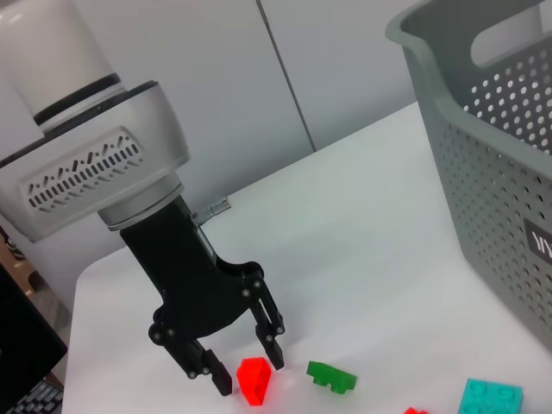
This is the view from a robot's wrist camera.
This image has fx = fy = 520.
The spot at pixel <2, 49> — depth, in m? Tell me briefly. Looking through the camera, the spot at pixel <2, 49> is about 0.262 m away.
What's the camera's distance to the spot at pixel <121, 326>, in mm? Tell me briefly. The spot at pixel <121, 326> is at a depth of 529 mm.
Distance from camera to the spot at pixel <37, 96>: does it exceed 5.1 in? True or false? True.
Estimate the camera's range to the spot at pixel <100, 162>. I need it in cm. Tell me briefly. The distance between the lens and the spot at pixel <100, 162> is 26.9 cm.
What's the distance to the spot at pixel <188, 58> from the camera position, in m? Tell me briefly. The z-distance from the camera to the spot at pixel <188, 58> is 0.603 m.
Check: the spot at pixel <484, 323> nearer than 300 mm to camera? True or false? False.
